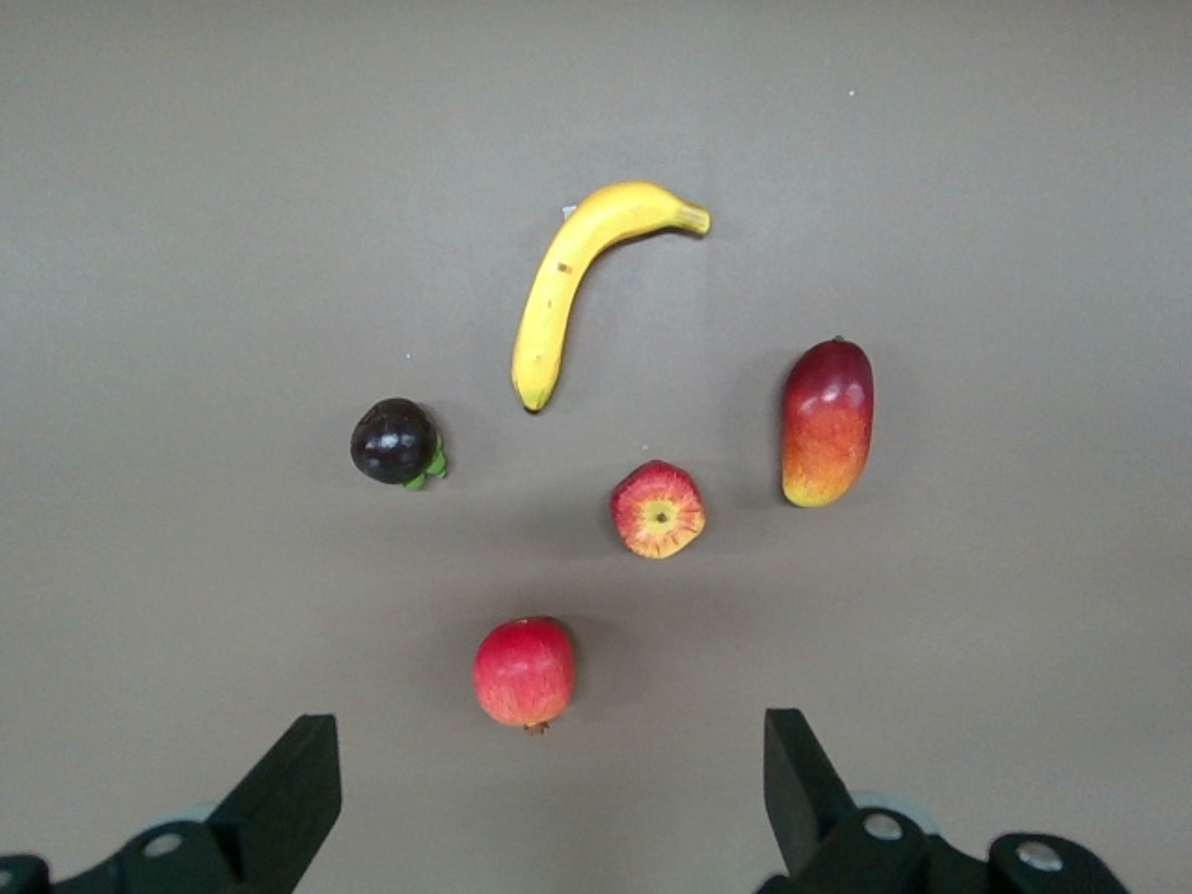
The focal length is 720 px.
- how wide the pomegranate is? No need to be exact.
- 75 mm
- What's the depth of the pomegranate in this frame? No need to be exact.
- 516 mm
